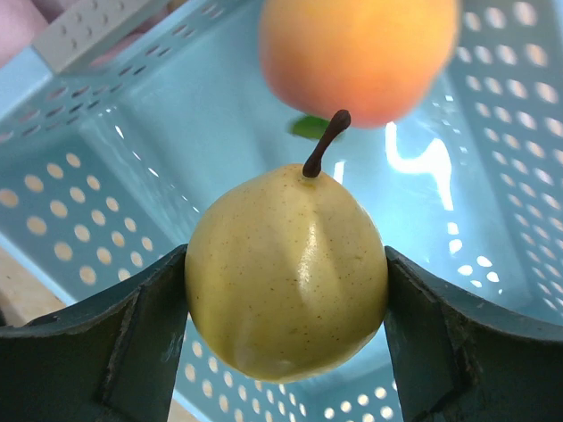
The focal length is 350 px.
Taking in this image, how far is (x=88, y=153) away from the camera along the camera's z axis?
194 mm

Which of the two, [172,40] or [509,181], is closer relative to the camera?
[172,40]

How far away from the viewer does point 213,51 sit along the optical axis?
17.8 cm

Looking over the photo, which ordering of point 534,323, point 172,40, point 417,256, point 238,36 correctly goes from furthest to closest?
point 417,256
point 238,36
point 172,40
point 534,323

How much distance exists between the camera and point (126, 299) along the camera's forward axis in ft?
0.30

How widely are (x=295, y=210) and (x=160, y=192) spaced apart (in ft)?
0.44

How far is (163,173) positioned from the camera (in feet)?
0.68

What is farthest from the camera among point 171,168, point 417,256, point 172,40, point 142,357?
point 417,256

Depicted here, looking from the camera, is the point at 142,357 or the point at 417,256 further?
the point at 417,256

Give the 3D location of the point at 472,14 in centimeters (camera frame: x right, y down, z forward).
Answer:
(7.6, -7.8, 13.6)

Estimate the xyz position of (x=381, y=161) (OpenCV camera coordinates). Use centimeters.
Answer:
(5.9, -2.9, 20.5)

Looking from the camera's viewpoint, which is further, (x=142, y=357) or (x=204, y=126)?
(x=204, y=126)

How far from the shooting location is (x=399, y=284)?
4.76 inches

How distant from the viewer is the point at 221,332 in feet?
0.34

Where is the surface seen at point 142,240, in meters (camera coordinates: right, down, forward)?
(-0.079, 0.017, 0.199)

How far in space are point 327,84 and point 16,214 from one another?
13.6 centimetres

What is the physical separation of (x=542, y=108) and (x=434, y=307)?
96 millimetres

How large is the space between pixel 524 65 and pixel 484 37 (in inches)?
0.82

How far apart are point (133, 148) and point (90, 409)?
0.15 metres

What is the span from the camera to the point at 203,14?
0.487ft

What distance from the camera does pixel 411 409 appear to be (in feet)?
0.36

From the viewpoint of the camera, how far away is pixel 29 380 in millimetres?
57

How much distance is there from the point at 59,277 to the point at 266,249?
0.10 m
